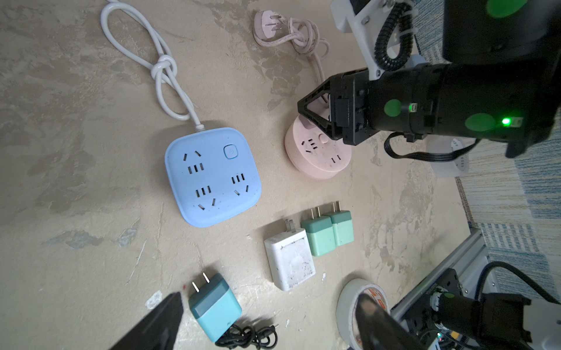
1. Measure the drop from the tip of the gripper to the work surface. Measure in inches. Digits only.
6.4
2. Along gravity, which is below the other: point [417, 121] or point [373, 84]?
point [373, 84]
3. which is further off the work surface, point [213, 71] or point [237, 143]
point [237, 143]
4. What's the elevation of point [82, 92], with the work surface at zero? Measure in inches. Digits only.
0.0
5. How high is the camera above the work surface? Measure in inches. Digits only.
10.1
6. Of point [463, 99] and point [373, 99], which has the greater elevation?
point [463, 99]
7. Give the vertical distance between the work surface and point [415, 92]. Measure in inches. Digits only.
6.8
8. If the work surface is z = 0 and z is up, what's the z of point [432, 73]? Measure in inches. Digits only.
7.3
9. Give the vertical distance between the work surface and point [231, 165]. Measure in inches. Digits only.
1.2
